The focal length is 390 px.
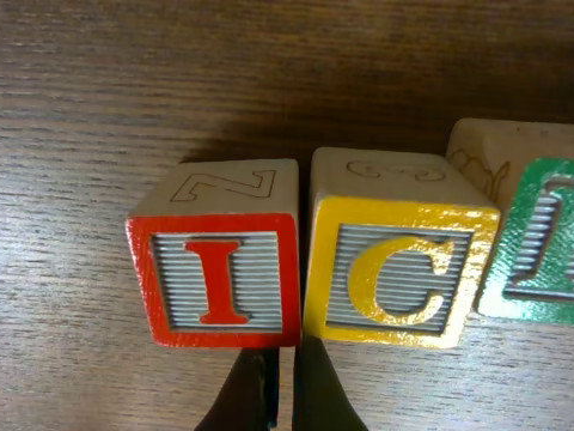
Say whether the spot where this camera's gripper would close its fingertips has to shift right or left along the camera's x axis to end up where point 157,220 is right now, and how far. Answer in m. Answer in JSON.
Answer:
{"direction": "left", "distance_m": 0.018}

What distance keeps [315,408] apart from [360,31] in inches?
2.84

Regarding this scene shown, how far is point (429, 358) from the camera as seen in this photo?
0.116 m

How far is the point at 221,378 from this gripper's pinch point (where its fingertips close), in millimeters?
38

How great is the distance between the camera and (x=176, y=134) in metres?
0.091

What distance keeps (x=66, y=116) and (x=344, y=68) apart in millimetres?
66

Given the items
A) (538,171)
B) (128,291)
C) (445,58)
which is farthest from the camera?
(128,291)

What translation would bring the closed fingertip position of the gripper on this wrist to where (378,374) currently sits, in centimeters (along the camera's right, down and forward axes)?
(3.2, 1.5, 2.4)

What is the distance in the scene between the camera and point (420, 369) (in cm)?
11.8

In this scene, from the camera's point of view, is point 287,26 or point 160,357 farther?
point 160,357

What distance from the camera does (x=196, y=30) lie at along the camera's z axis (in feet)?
0.267

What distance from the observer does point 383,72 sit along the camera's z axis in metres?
0.083

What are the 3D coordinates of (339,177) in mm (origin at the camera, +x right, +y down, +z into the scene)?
(9, -7, 72)

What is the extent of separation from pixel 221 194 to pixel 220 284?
1.7 cm

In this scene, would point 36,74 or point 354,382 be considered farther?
point 354,382

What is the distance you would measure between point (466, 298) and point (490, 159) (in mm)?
25

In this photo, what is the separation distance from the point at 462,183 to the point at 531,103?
30mm

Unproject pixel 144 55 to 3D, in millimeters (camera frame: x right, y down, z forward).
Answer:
(-31, -35, 84)

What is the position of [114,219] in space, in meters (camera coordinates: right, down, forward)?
(-0.046, 0.001, 0.101)

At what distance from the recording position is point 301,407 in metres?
0.066

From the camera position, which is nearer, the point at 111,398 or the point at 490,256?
the point at 490,256

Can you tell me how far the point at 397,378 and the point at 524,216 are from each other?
0.076 meters

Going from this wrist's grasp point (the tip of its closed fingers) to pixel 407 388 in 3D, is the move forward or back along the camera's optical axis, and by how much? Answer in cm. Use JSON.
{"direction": "forward", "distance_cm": 2.6}

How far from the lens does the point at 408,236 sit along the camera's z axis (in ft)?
0.218

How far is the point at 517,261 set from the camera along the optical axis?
0.219 ft

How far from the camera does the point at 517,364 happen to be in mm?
115

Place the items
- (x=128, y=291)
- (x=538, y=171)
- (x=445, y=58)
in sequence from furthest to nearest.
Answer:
(x=128, y=291) > (x=445, y=58) > (x=538, y=171)
